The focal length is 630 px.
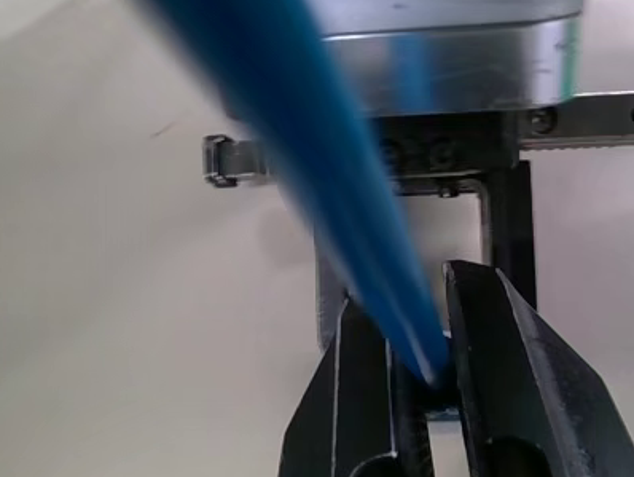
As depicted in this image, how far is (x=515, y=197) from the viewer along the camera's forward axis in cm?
11.2

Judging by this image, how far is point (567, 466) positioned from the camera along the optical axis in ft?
0.19

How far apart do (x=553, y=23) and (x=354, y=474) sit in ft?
0.19

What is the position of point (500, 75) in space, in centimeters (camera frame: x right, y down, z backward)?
(2.3, -2.0, -7.7)

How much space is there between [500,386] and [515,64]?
39mm

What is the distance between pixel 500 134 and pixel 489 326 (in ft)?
0.14

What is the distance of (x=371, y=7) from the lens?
0.242 feet

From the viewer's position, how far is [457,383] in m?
0.07

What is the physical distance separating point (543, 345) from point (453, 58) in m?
0.04

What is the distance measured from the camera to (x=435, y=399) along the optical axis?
75 millimetres

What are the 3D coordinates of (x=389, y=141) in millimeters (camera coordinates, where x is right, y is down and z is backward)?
(13, -17, -108)

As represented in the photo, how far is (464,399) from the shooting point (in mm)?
68

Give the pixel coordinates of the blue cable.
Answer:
(268, 70)

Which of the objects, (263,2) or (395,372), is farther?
(395,372)

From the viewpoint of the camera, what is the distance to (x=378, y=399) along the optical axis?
7.0 cm

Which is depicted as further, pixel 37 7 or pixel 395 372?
pixel 37 7

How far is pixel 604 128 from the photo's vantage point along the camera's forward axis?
12.2 centimetres
